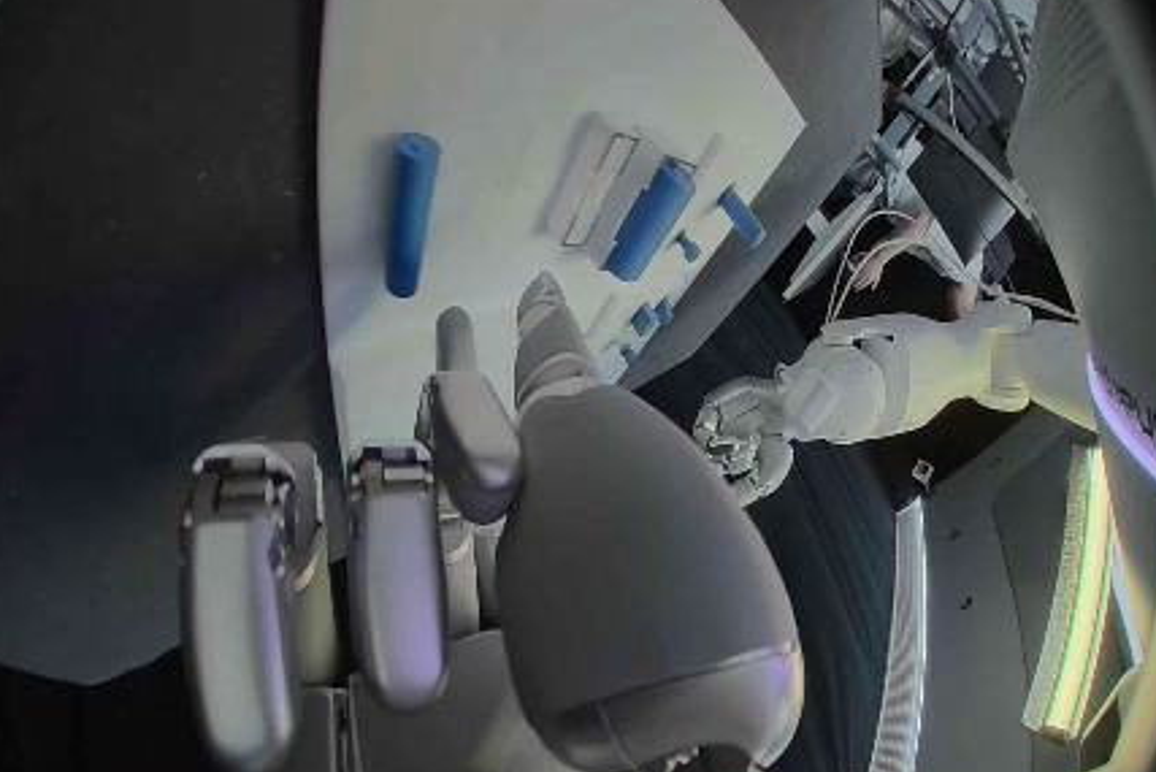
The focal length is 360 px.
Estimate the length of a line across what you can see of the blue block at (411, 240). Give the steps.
Physical size ≈ 4.8 cm
Opposite edges: (407, 297), (419, 138)
Apparent size = √((419 - 407)² + (297 - 138)²) = 159 px
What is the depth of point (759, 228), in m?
0.228
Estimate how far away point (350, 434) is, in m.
0.203
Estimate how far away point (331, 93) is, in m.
0.075
